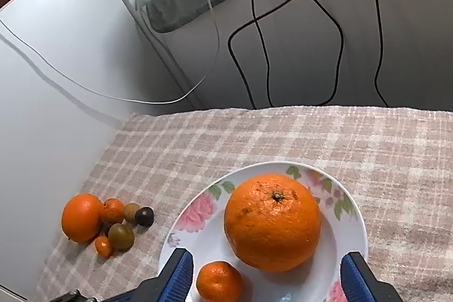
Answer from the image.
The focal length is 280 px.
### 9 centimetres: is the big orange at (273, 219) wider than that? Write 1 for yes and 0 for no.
0

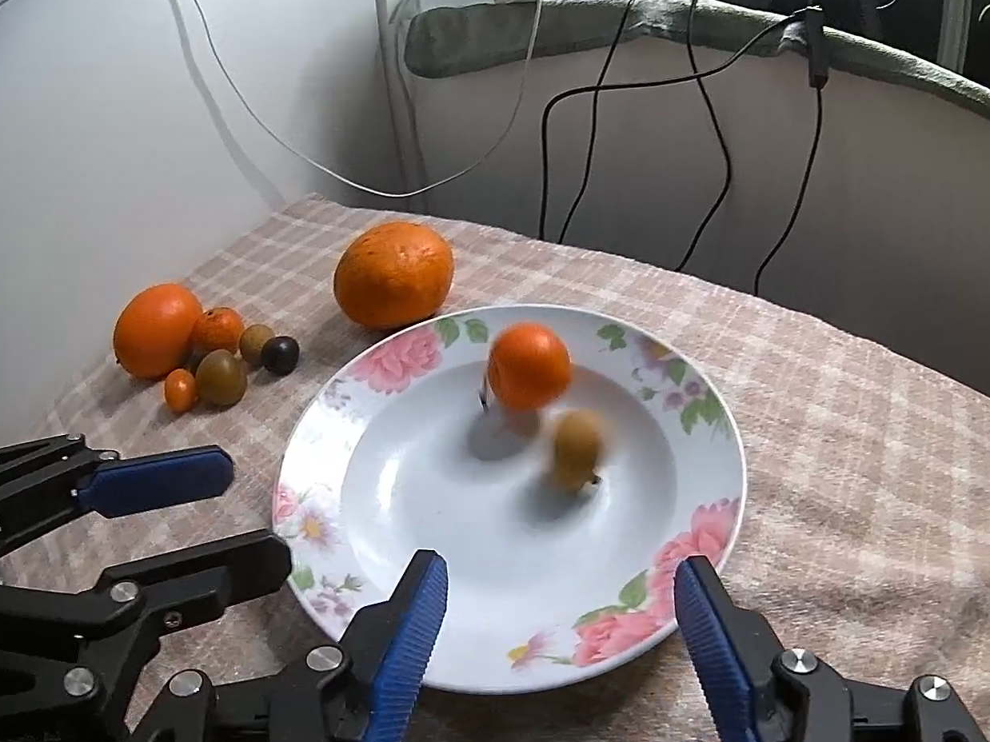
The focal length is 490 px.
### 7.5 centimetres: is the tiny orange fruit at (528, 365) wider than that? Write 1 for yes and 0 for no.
0

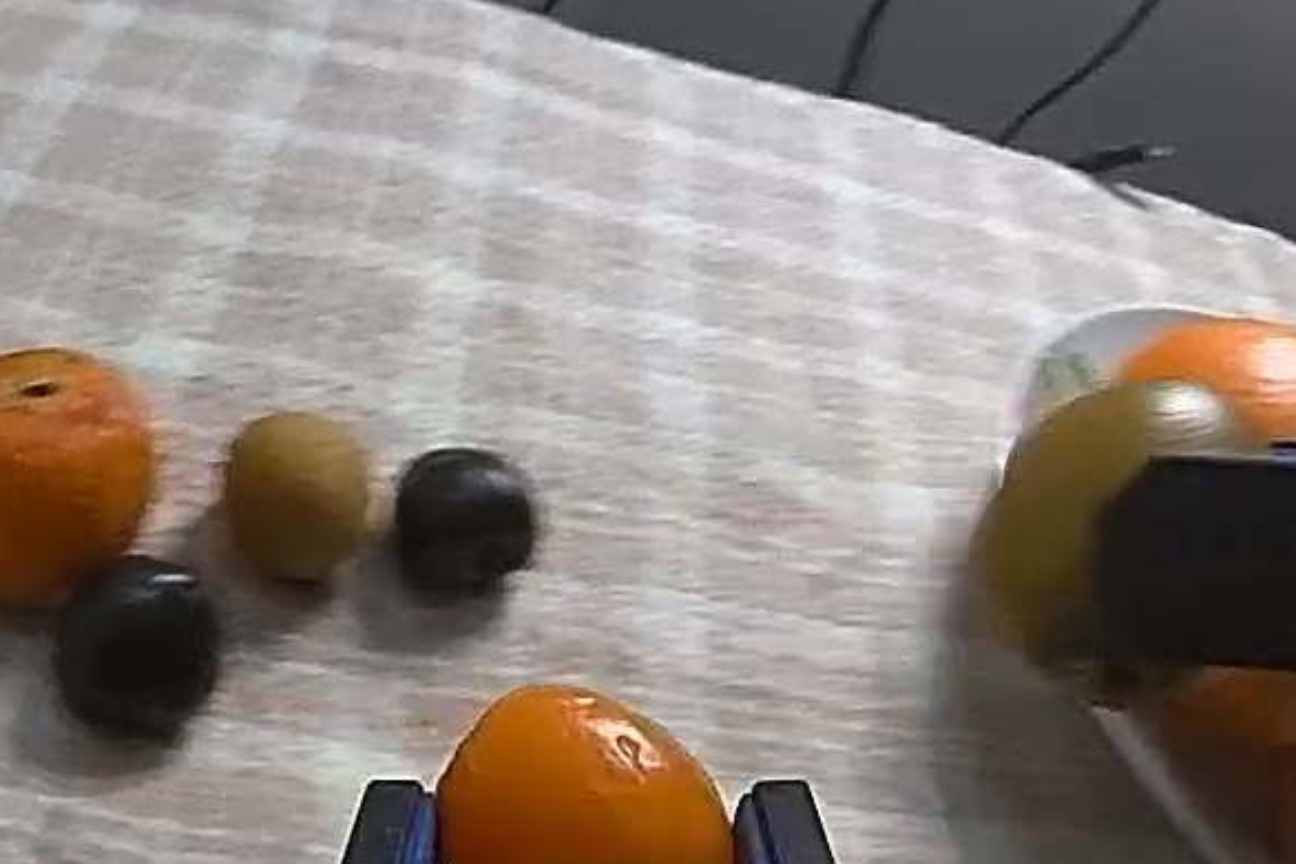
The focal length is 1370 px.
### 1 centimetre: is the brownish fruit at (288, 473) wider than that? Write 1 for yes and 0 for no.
1

